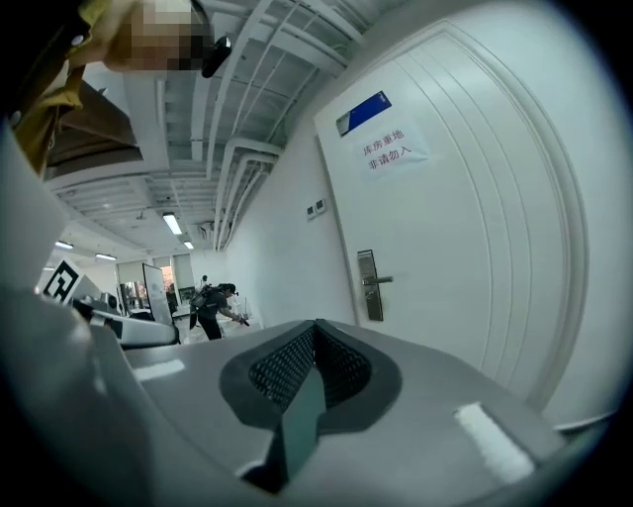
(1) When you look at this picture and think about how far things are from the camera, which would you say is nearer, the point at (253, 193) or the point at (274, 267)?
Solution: the point at (274, 267)
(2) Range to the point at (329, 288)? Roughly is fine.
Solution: 101 centimetres
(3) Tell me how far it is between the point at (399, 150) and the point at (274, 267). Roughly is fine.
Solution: 161 centimetres
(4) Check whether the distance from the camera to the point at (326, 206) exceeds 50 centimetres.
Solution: yes
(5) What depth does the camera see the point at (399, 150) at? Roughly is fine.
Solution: 49 centimetres
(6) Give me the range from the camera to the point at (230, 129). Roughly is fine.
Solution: 115 centimetres
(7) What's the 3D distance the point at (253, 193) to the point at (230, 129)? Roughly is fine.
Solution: 95 centimetres
